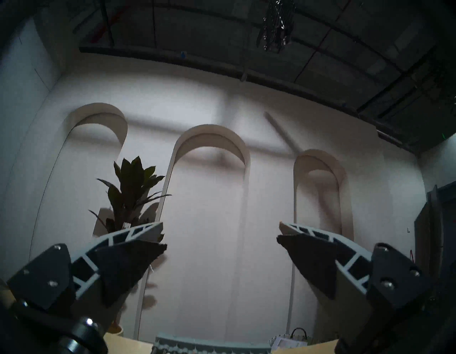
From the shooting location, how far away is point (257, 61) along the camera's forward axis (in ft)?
11.943

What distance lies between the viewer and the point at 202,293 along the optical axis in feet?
4.866

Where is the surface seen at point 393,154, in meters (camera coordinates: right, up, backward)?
(3.149, 0.402, -2.693)

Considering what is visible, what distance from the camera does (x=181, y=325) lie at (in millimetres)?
1356

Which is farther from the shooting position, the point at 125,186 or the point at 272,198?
the point at 272,198

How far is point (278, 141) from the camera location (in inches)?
77.38

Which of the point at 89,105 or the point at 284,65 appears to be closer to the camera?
the point at 89,105

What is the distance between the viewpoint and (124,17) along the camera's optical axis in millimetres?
2784

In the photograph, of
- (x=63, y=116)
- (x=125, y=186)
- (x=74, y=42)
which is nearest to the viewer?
(x=125, y=186)

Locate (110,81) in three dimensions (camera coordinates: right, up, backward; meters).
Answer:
(-1.338, 1.109, -1.827)

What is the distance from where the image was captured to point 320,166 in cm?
220.3

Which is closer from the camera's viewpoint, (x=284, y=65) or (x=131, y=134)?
(x=131, y=134)

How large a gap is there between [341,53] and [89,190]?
16.332 ft

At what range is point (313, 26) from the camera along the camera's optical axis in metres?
2.730

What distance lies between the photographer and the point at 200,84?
2046 millimetres

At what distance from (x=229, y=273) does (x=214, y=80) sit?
85.85 inches

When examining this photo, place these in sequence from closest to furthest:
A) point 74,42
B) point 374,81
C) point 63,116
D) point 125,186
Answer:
1. point 125,186
2. point 63,116
3. point 74,42
4. point 374,81

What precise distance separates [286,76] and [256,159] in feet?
10.627

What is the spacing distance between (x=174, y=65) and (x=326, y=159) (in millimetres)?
2296

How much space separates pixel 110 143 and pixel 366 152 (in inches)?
129.70

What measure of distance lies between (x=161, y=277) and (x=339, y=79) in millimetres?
5136

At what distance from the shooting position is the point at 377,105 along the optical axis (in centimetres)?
319.4

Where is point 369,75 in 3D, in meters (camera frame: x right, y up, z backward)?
(3.451, 2.374, -3.380)
